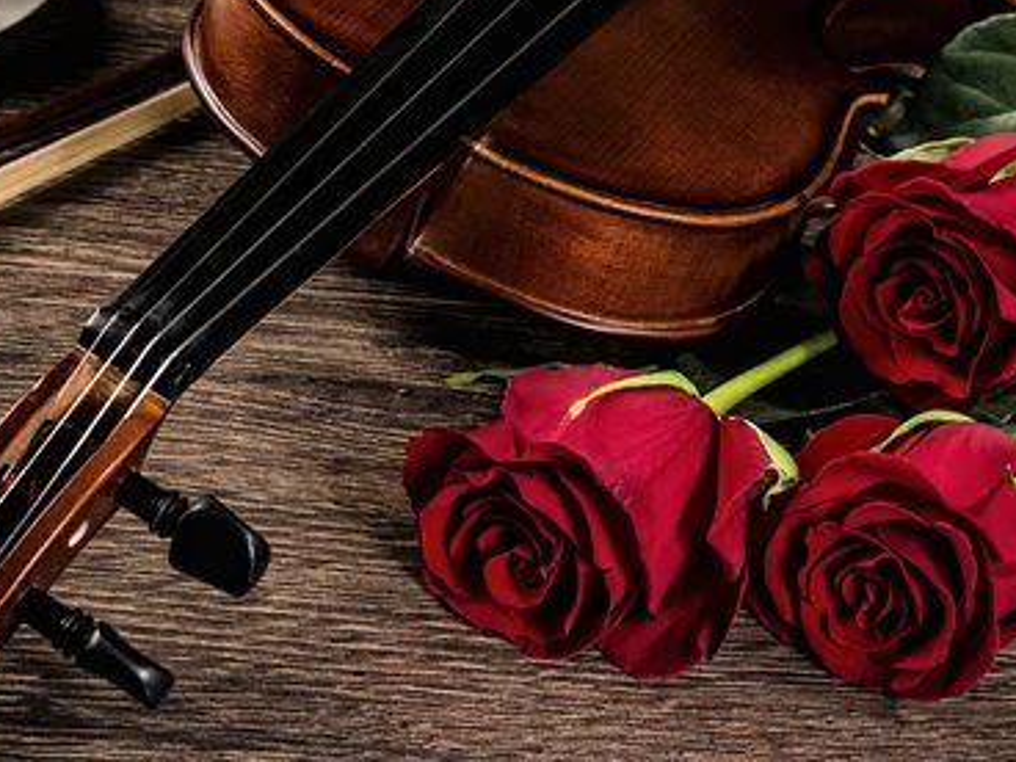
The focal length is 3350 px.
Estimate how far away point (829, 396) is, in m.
0.89
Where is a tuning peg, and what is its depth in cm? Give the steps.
Location: (95, 647)
Edge pixels: (20, 600), (167, 694)
Span in the image = √((167 - 20)² + (694 - 600)²) = 174 px
Physical span ≈ 3.8 cm
Distance from the camera = focal length × physical span / span in the image = 3350 × 3.8 / 174 = 73.2 cm
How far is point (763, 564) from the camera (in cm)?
82.3
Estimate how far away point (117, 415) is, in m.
0.74
